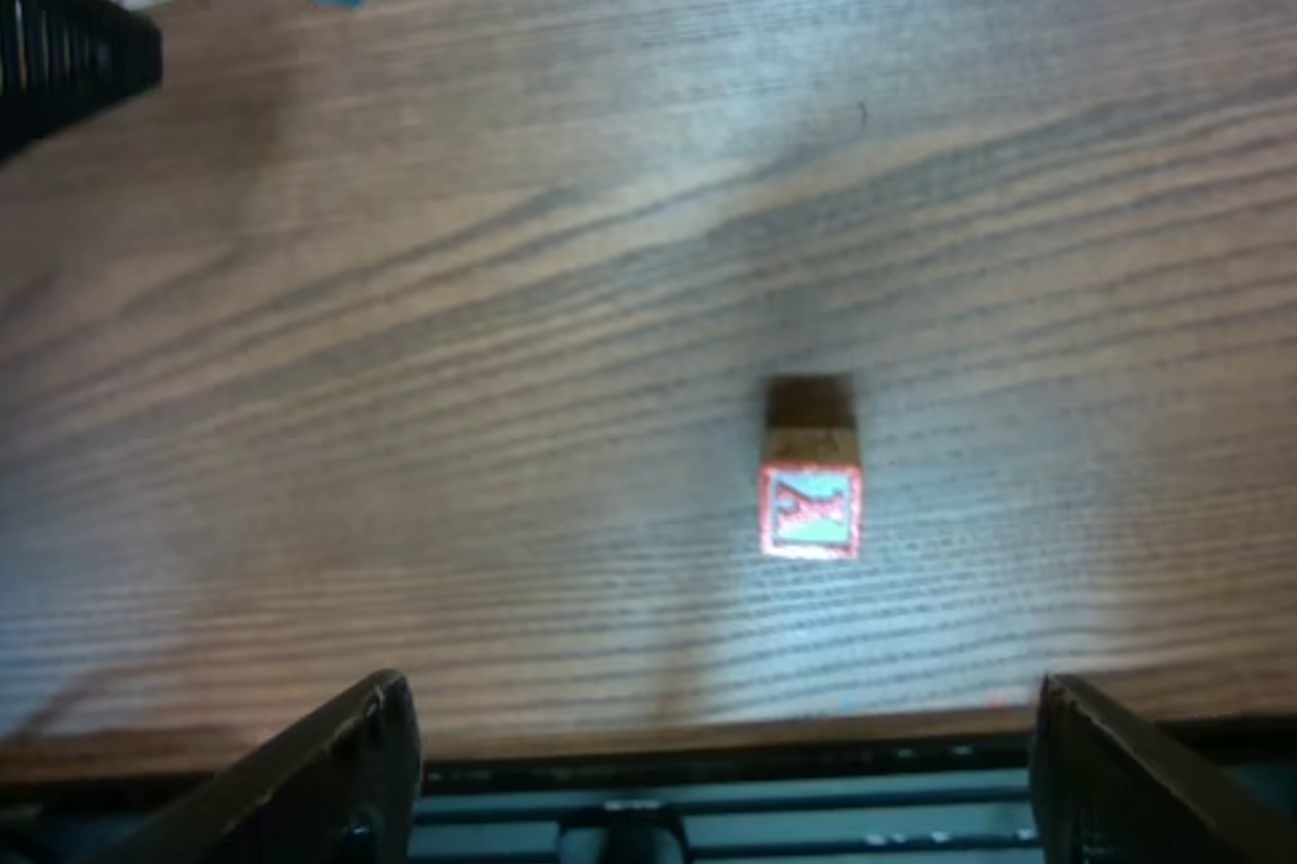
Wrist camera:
In the real world, how wide is the block located at 814,472? Reply in plain English.
Answer: 29 mm, roughly.
